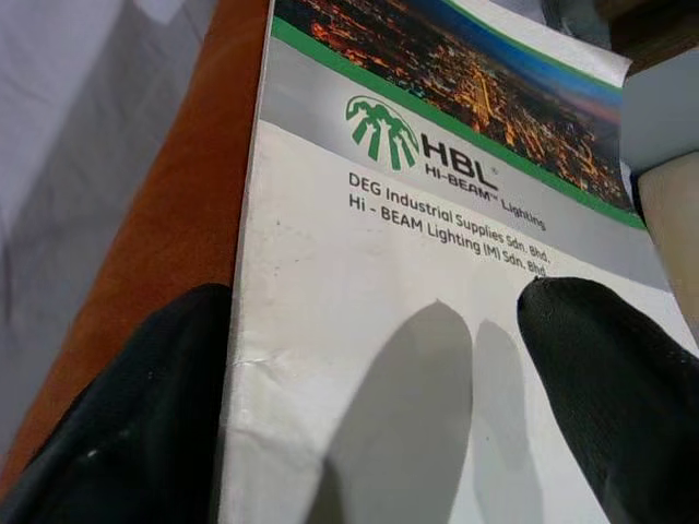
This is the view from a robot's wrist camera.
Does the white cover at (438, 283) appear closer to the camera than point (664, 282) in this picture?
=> Yep
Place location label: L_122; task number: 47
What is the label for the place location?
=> L_122
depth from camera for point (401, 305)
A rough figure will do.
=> 11 centimetres
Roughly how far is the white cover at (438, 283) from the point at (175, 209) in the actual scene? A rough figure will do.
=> 8 centimetres
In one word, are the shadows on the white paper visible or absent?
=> Visible
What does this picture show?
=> A close-up of a white HBL Hi-Beam Lighting booklet or folder with a city night photo at its top, lying by an orange-brown surface, with two dark gripper fingers in the foreground.
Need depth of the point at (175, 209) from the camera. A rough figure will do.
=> 12 centimetres
